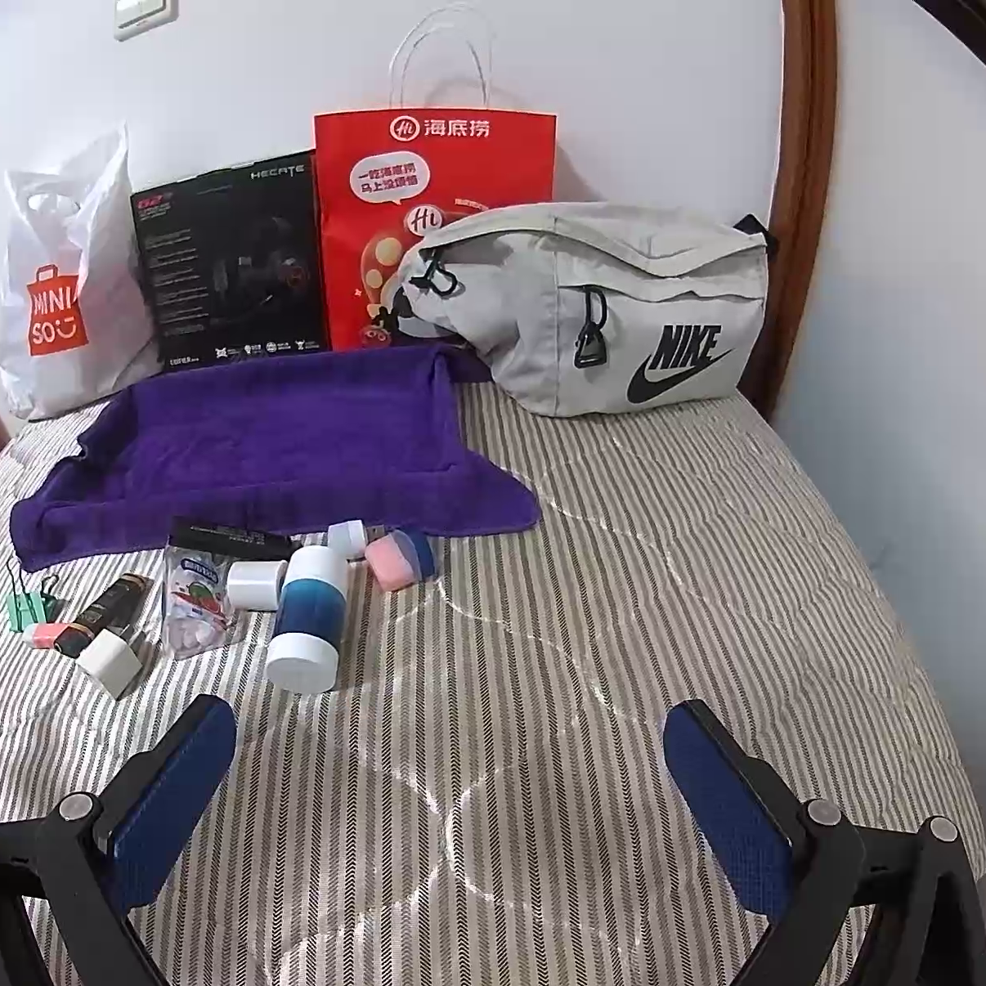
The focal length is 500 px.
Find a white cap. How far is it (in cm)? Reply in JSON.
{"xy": [302, 662], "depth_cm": 22.6}
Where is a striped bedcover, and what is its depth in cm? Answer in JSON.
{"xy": [456, 853], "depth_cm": 19.0}
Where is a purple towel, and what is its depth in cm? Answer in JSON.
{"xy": [293, 444], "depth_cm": 39.2}
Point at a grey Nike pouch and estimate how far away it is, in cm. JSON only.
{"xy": [593, 307], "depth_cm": 35.0}
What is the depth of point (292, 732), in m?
0.228
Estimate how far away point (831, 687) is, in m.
0.237
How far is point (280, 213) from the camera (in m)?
0.399
